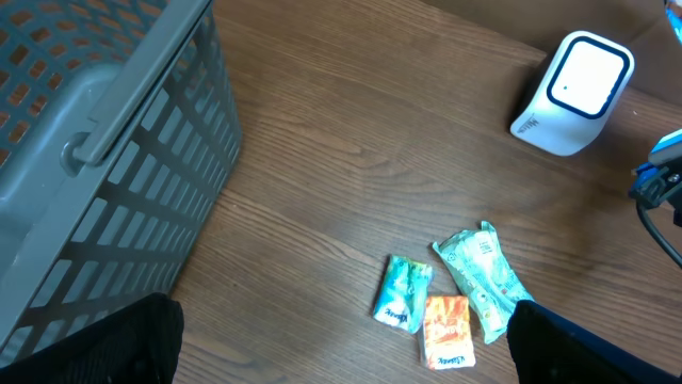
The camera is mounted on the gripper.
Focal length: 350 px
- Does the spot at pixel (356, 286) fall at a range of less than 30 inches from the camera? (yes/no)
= yes
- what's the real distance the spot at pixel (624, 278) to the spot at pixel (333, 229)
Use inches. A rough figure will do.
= 15
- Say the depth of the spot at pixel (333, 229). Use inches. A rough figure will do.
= 17
